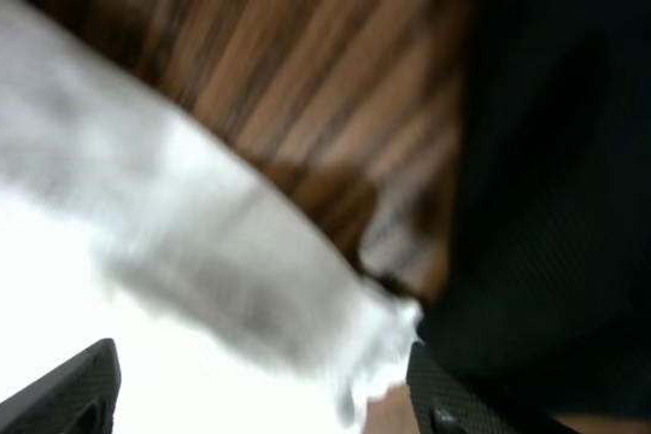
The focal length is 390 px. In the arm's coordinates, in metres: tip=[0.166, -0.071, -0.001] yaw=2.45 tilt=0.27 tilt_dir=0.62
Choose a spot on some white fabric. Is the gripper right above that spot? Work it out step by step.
White fabric: at (87, 227)
Spot straight below the gripper: (273, 340)
Error right in the image ≈ -0.039 m
Error up in the image ≈ 0.036 m
Image right, in the arm's axes = (cos(yaw), sin(yaw)) = (cos(2.45), sin(2.45)) = (-0.770, 0.638)
Image up, in the arm's axes = (-sin(yaw), cos(yaw)) = (-0.638, -0.770)
Move = error right × image right + error up × image up = -0.039 × (-0.770, 0.638) + 0.036 × (-0.638, -0.770) = (0.007, -0.053) m
New position = tip + move = (0.166, -0.071) + (0.007, -0.053) = (0.173, -0.124) m
Distance to move = √(0.007² + (-0.053)²) = 0.053 m
Lined up (within 0.02 m)? 0.053 ≥ 0.02, so no
